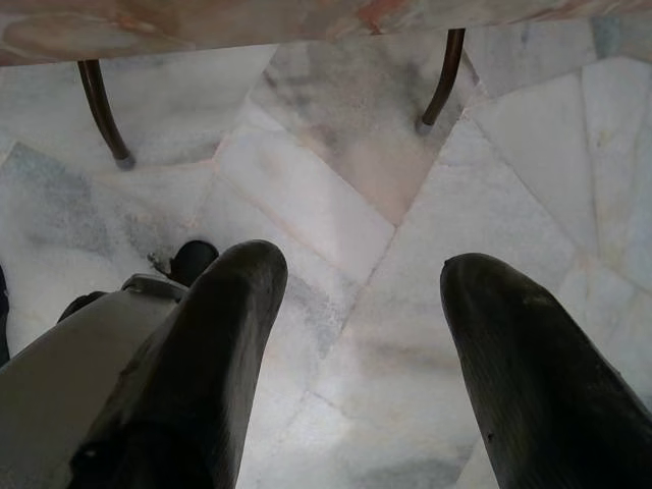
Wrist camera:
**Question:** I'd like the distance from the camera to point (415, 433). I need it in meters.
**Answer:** about 0.684 m

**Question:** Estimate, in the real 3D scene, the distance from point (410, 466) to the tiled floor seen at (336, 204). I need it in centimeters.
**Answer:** about 46.6 cm

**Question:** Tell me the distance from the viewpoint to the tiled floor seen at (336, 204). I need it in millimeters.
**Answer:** about 641 mm

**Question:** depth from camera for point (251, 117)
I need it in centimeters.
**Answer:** about 61.0 cm

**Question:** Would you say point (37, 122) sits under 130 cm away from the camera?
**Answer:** yep

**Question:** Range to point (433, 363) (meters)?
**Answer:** about 0.682 m

